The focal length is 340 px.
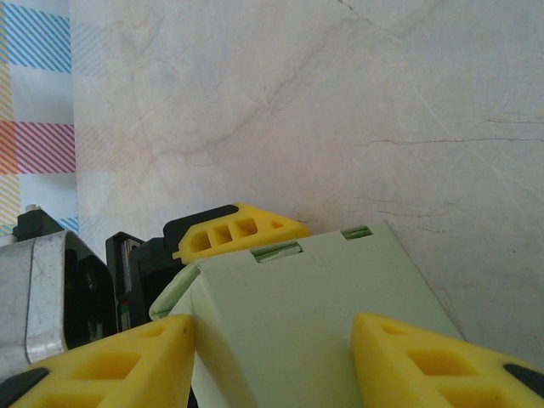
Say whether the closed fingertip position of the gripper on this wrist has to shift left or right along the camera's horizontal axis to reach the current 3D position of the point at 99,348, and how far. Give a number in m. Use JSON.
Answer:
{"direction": "left", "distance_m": 0.038}

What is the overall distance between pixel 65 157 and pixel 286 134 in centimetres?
55.7

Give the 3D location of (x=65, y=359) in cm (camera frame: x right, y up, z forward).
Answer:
(-4.1, -3.2, 6.8)

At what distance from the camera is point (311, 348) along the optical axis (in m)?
0.091

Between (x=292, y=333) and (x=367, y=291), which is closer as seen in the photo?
(x=292, y=333)

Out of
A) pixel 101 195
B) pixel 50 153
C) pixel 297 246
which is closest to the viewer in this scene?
pixel 297 246

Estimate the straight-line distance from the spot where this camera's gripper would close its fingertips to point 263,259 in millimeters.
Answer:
22

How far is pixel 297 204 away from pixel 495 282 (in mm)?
101

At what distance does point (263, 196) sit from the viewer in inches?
8.44

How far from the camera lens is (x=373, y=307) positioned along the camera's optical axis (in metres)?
0.112

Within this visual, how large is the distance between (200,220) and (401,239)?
0.097 metres

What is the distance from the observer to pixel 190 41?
0.857 ft

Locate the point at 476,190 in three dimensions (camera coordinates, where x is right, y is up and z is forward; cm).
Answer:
(7.8, 0.5, 12.5)

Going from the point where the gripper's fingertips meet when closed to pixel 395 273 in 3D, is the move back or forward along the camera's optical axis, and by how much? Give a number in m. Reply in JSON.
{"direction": "forward", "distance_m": 0.040}

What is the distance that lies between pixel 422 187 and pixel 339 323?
7.3cm

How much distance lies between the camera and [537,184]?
111 mm

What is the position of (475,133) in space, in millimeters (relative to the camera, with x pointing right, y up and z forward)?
(77, 27, 123)

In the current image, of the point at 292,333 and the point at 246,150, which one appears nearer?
the point at 292,333

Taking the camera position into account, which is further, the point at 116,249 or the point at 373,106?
the point at 116,249

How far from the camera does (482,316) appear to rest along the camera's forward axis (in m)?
0.127

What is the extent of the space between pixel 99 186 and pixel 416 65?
45.3 cm

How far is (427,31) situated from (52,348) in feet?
0.554

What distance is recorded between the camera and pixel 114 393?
0.187 feet

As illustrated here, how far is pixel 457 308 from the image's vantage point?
134 mm

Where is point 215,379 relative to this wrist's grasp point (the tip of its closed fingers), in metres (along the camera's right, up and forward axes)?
(-0.016, -0.014, 0.000)

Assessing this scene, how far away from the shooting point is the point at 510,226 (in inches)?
4.64

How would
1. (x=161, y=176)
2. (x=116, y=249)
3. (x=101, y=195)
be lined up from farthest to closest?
(x=101, y=195) > (x=161, y=176) > (x=116, y=249)
